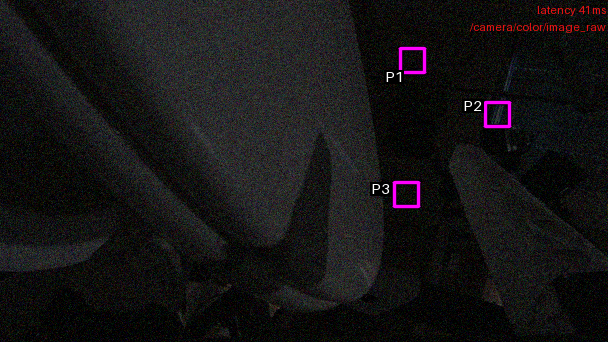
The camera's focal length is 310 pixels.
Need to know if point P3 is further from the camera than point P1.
No.
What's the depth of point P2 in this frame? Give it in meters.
1.34 m.
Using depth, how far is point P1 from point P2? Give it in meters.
0.44 m.
